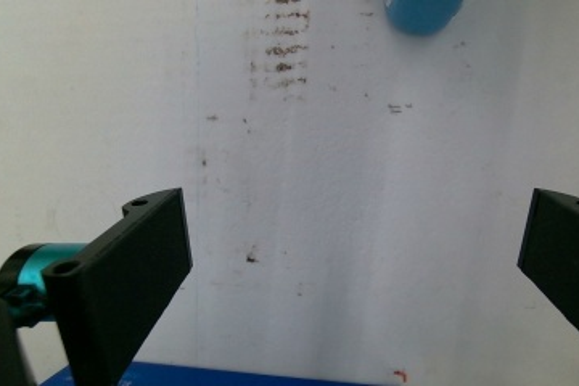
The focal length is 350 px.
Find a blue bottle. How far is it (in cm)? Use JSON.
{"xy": [418, 16], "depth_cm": 20.5}
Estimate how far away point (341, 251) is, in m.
0.245
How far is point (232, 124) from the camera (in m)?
0.243
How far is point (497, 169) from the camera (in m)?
0.234
